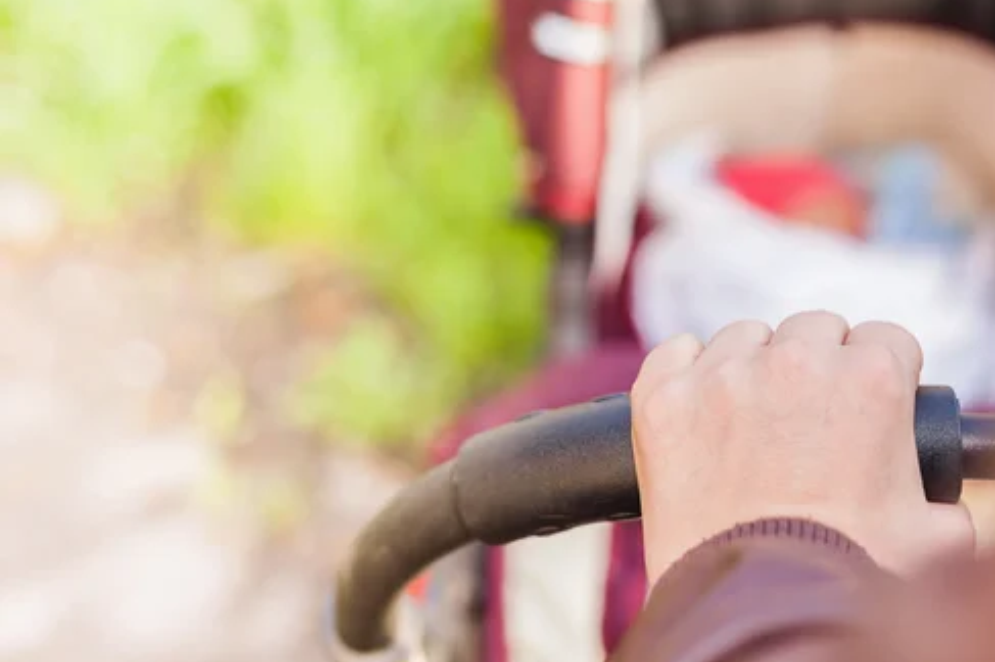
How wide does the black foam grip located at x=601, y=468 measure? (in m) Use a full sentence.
Measured across, the black foam grip located at x=601, y=468 comes to 0.037 metres.
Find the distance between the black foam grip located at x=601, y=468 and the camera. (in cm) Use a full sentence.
Seen from the camera, the black foam grip located at x=601, y=468 lies at a depth of 54.3 centimetres.
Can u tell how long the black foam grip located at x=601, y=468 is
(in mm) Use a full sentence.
Along its longest axis, the black foam grip located at x=601, y=468 measures 152 millimetres.
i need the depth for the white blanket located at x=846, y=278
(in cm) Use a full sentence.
The white blanket located at x=846, y=278 has a depth from the camera of 110.1 centimetres.
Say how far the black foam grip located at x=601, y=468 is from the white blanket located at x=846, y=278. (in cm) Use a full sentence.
Taking depth into account, the black foam grip located at x=601, y=468 and the white blanket located at x=846, y=278 are 58.0 centimetres apart.
